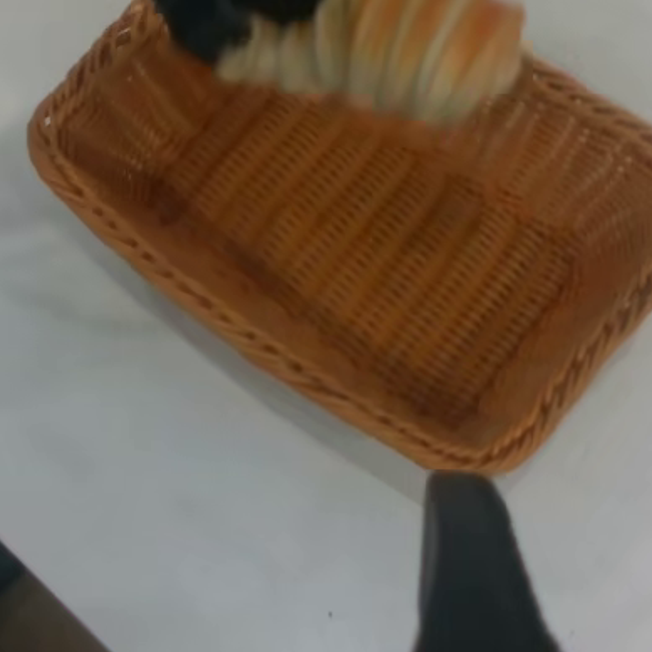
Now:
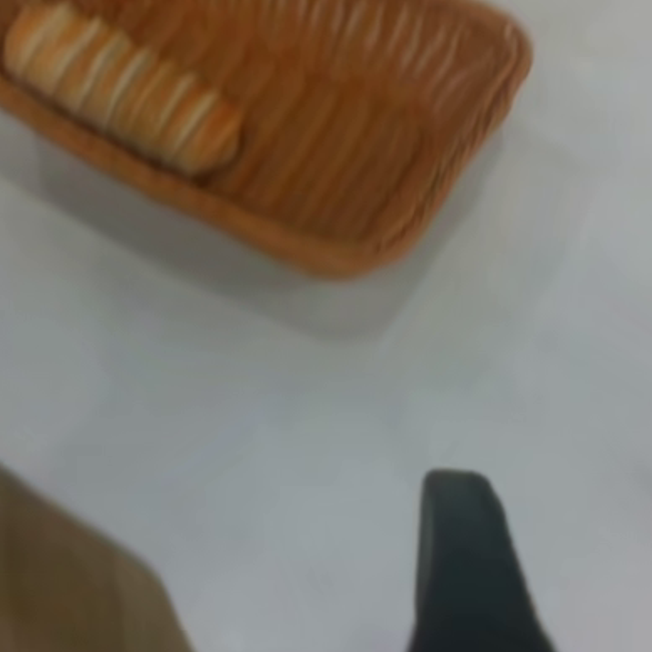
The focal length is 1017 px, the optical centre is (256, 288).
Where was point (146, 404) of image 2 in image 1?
[225, 555]
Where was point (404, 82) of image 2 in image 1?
[558, 202]
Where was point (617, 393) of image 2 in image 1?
out of view
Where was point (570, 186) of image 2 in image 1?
out of view
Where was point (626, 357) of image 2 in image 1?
out of view
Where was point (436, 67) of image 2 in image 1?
[597, 194]
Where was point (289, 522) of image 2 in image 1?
out of view
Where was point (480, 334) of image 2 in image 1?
[611, 517]
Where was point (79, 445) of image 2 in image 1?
[150, 593]
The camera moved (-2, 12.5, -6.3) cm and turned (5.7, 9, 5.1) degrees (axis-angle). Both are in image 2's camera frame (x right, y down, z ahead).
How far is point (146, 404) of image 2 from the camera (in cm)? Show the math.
Match in image 1: (225, 555)
Lens distortion: small
Corrected for the turn = (225, 555) rotated by (-5.7, -9, -5.1) degrees = (89, 681)
Shift in y = 681 - 404 = 277 px
Pixels from centre = 681 - 288 = 393 px
Depth = (focal length * move down - pixels from centre * move ahead) / shift = (1017 * 12.5 - 393 * (-6.3)) / 277 = (12712.5 - (-2475.9)) / 277 = 15188.4 / 277 = 54.8 cm
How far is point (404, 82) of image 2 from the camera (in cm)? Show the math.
Match in image 1: (558, 202)
Lens distortion: small
Corrected for the turn = (558, 202) rotated by (-5.7, -9, -5.1) degrees = (386, 286)
Shift in y = 286 - 82 = 204 px
Pixels from centre = 286 - 288 = -2 px
Depth = (focal length * move down - pixels from centre * move ahead) / shift = (1017 * 12.5 - (-2) * (-6.3)) / 204 = (12712.5 - 12.6) / 204 = 12699.9 / 204 = 62.3 cm
